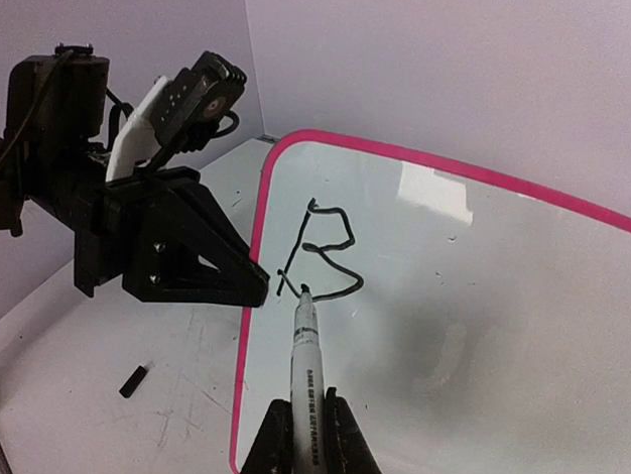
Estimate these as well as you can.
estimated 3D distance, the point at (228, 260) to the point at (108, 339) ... 32.3 cm
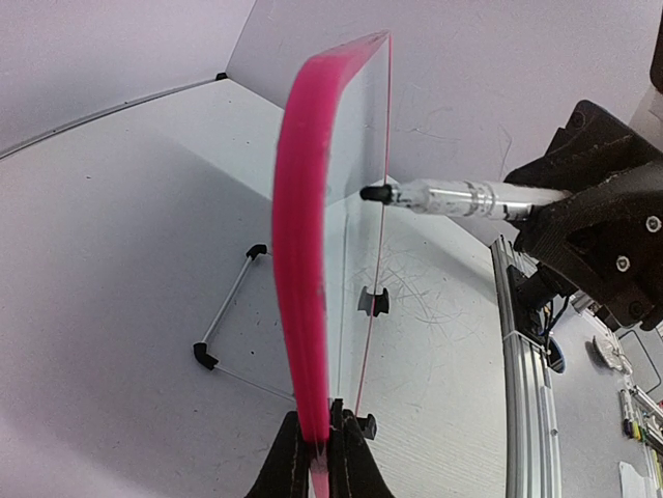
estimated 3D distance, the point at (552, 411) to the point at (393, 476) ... 32.2 cm
